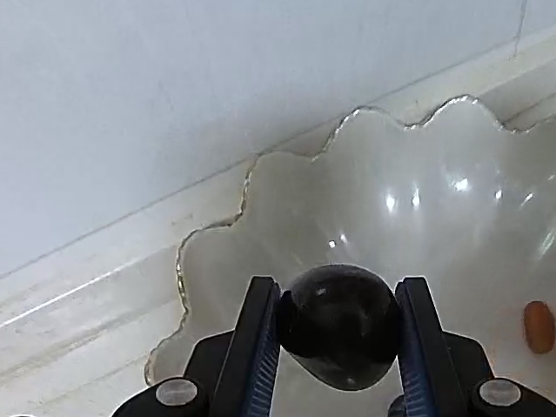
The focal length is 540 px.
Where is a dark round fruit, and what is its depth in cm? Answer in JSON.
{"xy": [340, 317], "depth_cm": 10.6}
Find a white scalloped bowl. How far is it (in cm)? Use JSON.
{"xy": [505, 218], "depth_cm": 30.6}
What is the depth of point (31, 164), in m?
0.217
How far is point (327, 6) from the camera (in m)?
0.260
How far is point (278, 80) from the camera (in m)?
0.273
